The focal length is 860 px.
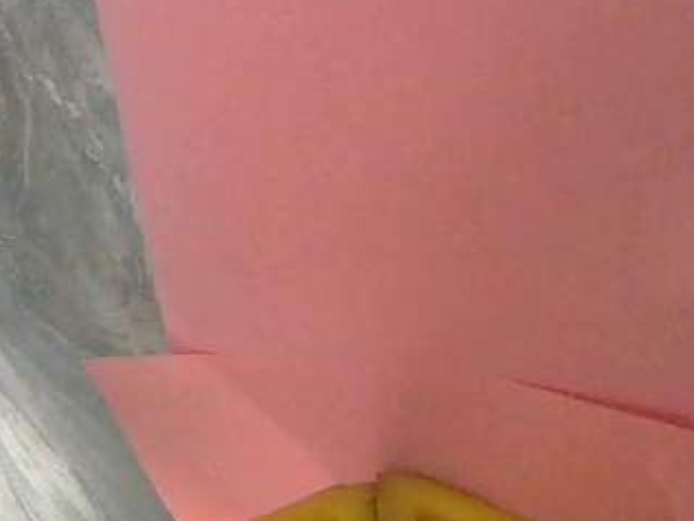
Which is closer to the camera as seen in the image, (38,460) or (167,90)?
(167,90)

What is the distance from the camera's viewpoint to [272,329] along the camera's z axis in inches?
4.50

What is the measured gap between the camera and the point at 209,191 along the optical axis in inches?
4.59

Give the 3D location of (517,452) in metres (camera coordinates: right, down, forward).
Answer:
(0.017, 0.019, 0.084)

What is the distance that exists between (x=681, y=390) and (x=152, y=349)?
0.313ft

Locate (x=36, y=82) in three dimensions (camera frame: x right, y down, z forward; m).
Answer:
(-0.055, -0.032, 0.151)

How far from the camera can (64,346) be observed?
0.178m

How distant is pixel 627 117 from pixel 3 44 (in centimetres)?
13.1

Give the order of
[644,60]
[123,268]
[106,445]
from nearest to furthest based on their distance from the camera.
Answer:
[644,60] < [123,268] < [106,445]

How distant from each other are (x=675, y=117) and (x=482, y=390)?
0.035m

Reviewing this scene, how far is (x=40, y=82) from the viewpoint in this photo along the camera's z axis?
14.9 centimetres

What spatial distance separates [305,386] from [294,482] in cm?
1.5

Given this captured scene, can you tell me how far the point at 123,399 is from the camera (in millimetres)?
158

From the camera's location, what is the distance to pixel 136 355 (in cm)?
14.8

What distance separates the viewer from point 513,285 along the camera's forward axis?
0.079 m

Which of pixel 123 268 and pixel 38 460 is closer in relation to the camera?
pixel 123 268

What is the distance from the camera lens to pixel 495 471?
87 mm
